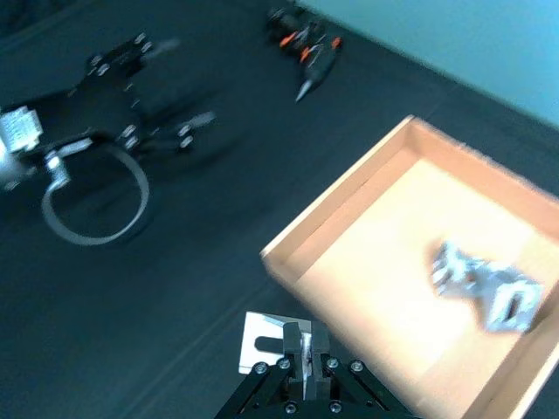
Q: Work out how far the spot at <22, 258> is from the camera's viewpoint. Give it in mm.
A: Roughly 333 millimetres from the viewpoint.
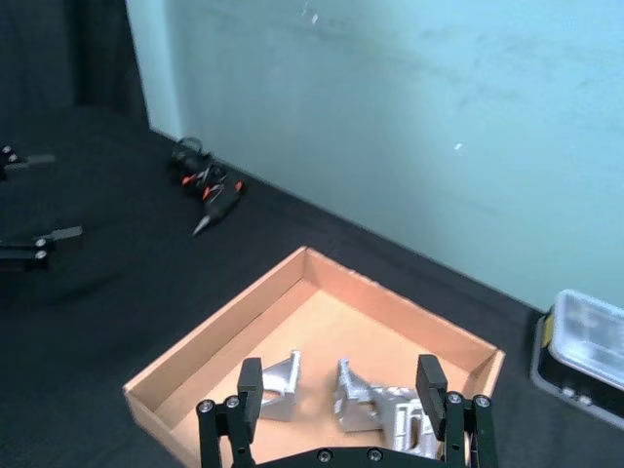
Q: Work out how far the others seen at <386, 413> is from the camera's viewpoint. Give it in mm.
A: Roughly 268 millimetres from the viewpoint.
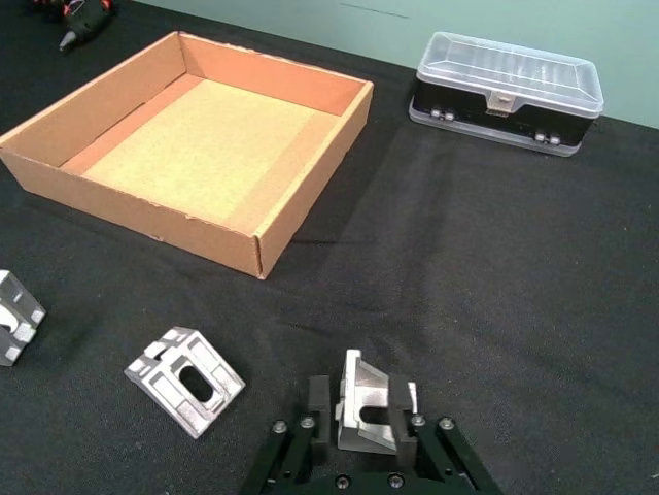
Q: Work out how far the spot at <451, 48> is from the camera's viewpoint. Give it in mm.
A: Roughly 379 millimetres from the viewpoint.
